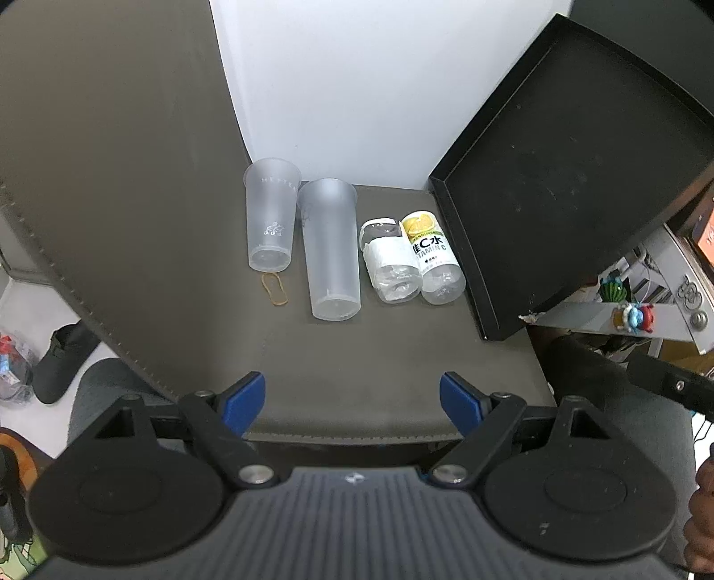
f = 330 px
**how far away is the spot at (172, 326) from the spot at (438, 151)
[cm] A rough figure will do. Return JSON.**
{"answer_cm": 49}

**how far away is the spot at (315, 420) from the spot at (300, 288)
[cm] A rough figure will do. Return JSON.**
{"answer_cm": 16}

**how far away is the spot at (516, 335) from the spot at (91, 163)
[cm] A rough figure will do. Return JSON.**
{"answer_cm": 51}

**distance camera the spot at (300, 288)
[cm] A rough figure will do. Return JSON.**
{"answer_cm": 41}

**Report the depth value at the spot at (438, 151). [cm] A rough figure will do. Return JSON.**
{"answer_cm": 53}

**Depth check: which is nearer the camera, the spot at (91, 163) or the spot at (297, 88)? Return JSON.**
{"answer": "spot at (91, 163)"}

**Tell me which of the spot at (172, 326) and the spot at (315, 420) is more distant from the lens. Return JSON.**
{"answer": "spot at (315, 420)"}

